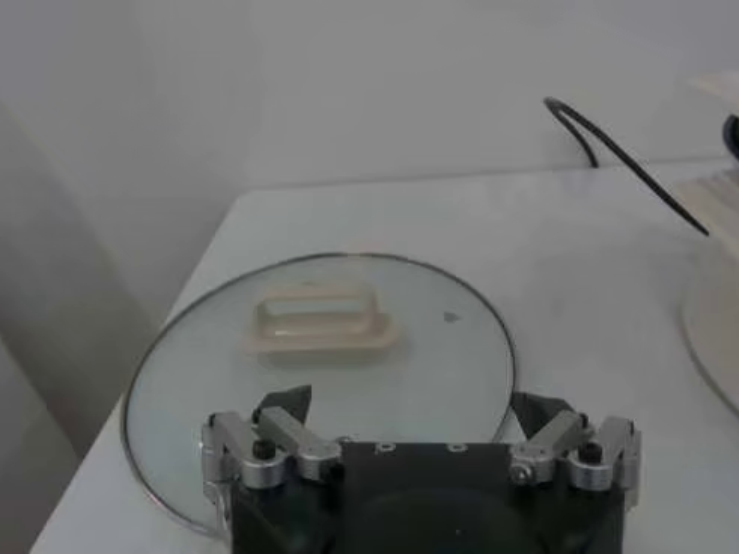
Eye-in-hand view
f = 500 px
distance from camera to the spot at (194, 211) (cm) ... 66.5
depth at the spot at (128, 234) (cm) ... 68.7
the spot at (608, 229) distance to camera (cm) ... 48.6
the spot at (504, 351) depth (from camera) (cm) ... 35.4
